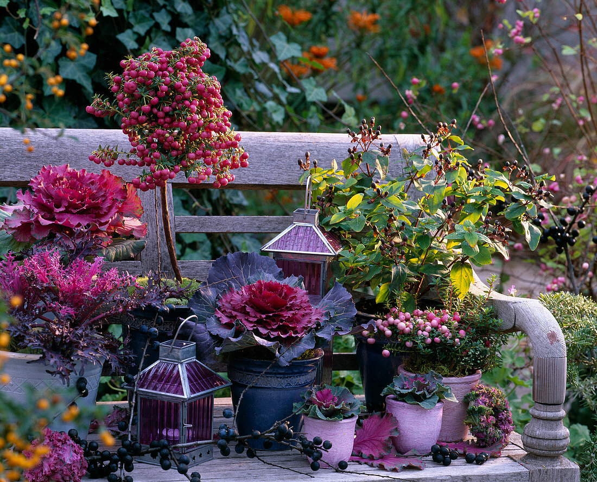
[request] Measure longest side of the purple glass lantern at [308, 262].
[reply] 0.3 m
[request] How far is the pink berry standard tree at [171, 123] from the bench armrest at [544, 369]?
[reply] 0.7 m
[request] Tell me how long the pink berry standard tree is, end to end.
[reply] 0.4 m
